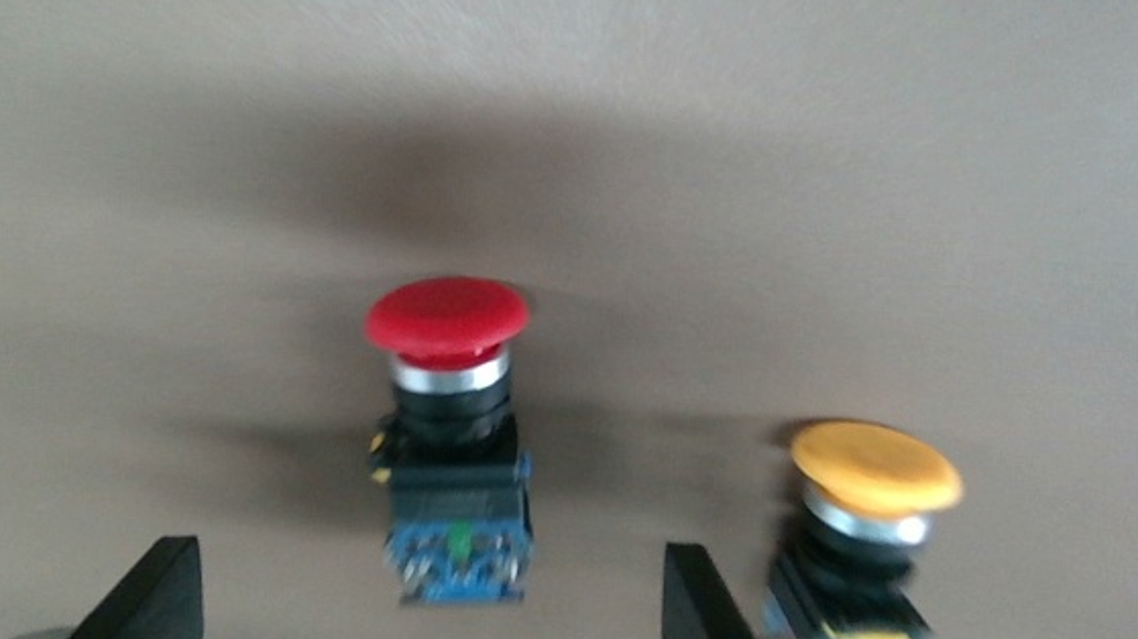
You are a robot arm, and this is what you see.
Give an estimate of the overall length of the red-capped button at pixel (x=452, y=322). 0.038 m
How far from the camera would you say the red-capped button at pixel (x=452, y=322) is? 0.186 m
